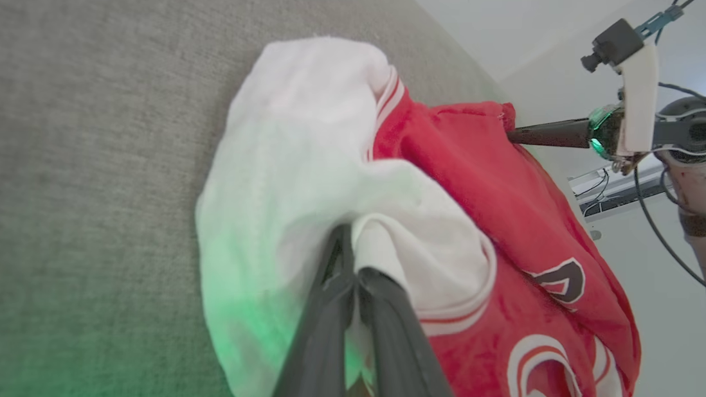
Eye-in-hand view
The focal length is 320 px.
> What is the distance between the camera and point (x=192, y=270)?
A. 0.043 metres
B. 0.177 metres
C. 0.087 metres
C
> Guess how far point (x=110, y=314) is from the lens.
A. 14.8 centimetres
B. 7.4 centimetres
B
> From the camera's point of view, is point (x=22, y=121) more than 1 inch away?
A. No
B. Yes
B
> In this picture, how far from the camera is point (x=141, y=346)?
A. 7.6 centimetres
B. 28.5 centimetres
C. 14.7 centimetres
A
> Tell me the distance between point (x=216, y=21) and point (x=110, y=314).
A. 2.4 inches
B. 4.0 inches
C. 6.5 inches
B
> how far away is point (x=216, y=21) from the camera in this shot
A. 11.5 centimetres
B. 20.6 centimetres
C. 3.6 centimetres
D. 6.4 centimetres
A
